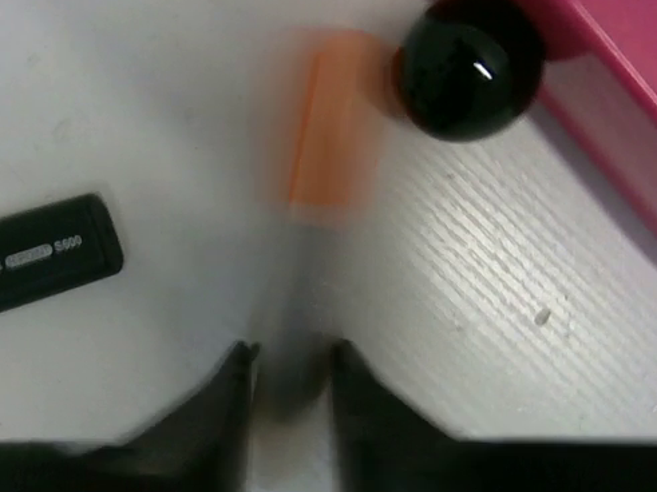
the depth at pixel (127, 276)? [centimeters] 15.0 cm.
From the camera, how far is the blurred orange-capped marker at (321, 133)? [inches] 5.5 in.
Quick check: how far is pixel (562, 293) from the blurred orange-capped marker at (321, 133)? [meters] 0.077 m.
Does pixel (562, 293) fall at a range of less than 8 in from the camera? Yes.
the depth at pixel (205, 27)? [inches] 5.5 in.
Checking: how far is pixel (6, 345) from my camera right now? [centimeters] 15.6 cm.
